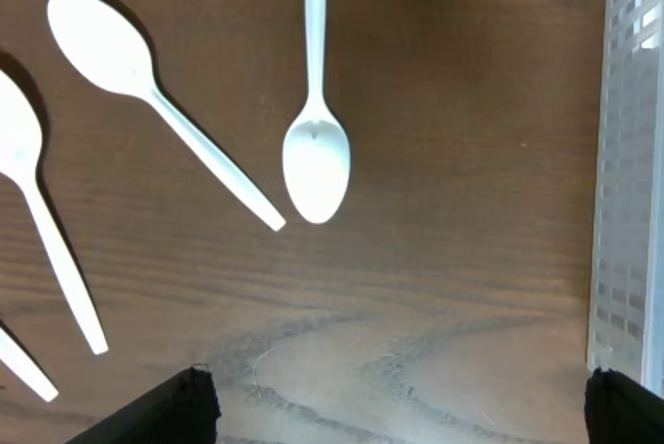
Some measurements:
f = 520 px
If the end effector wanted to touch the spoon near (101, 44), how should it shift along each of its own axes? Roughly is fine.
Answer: 16 centimeters left, then 3 centimeters up, then 22 centimeters forward
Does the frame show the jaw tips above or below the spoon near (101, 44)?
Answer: below
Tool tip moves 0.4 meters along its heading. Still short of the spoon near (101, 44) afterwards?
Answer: no
